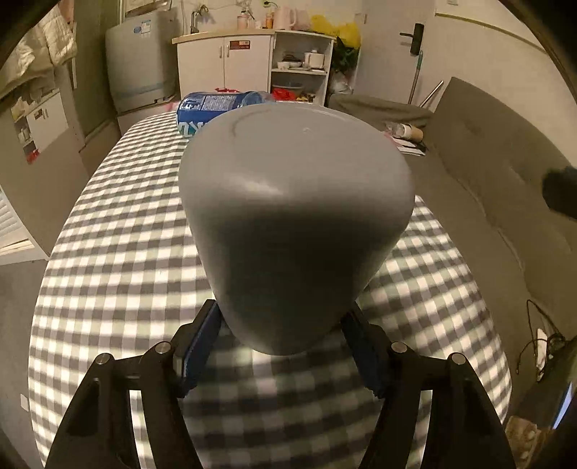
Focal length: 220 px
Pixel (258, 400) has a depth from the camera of 93 mm.
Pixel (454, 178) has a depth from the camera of 712 mm.
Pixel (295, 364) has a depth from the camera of 107 mm.
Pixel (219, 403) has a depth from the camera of 90 mm.
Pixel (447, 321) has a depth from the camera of 120 mm.
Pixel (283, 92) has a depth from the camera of 1399 mm.
